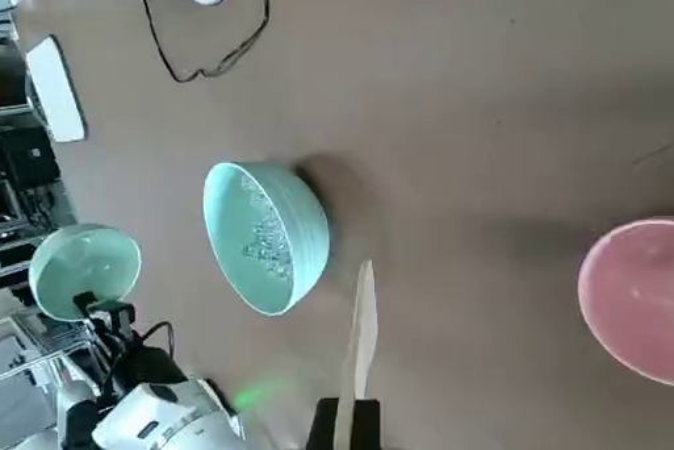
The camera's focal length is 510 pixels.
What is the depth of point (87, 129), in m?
1.234
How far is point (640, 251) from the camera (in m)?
0.373
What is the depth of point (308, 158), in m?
0.650
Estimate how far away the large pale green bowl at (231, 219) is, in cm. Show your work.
Physical span ≈ 19.4 cm
Edges: (266, 163), (266, 315)
Span in pixels = 315 - 163 = 152 px
Distance from the camera = focal length × physical span / span in pixels = 510 × 19.4 / 152 = 65.1 cm
